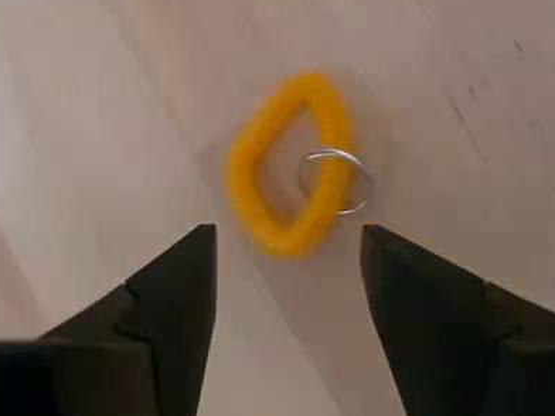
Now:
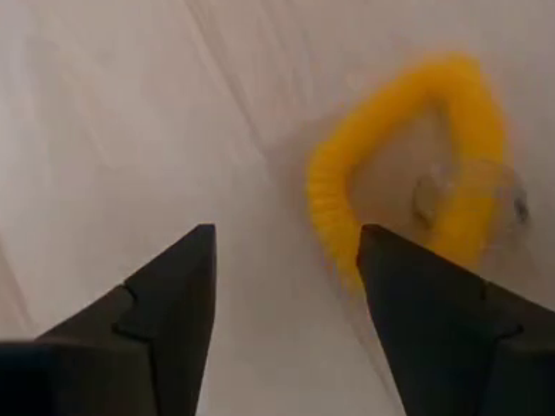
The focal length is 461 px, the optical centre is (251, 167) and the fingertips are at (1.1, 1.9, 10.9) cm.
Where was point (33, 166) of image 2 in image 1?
[25, 175]
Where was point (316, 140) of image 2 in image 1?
[229, 144]
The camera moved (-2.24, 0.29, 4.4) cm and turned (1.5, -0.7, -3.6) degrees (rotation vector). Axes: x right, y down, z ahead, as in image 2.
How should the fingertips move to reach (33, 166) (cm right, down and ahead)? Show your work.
In image 1: (25, 175)
Lens distortion: small
Corrected for the turn = (25, 175) rotated by (-1.5, 0.7, 3.6) degrees = (31, 173)
Parallax in y = 173 - 166 = 7 px, too small to triangulate
Depth by eye ~ 14.6 cm
Right of the camera = (x - centre x) * depth / focal length = (33 - 251) * 14.6 / 461 = -6.9 cm
Down from the camera = (y - centre y) * depth / focal length = (166 - 167) * 14.6 / 461 = 0.0 cm
From the fingertips = (right, down, depth) - fingertips = (-6.9, 0.0, 14.6) - (1.1, 1.9, 10.9) = (-8.0, -1.9, 3.7) cm
If I closed now, would that point be between the fingertips? no
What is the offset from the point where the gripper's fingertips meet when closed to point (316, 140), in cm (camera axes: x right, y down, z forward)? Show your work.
In image 1: (229, 144)
Lens distortion: small
Corrected for the turn = (229, 144) rotated by (-1.5, 0.7, 3.6) degrees = (236, 155)
Parallax in x = 236 - 316 = -80 px
Pixels from centre = 236 - 251 = -15 px
Depth = (focal length * move right - pixels from centre * move ahead) / parallax = (461 * (-2.24) - (-15) * 4.4) / (-80) = (-1032.64 - (-66)) / (-80) = -966.64 / (-80) = 12.1 cm
Right of the camera = (x - centre x) * depth / focal length = (316 - 251) * 12.1 / 461 = 1.7 cm
Down from the camera = (y - centre y) * depth / focal length = (140 - 167) * 12.1 / 461 = -0.7 cm
From the fingertips = (right, down, depth) - fingertips = (1.7, -0.7, 12.1) - (1.1, 1.9, 10.9) = (0.6, -2.6, 1.2) cm
If I closed now, would that point be between the fingertips? no
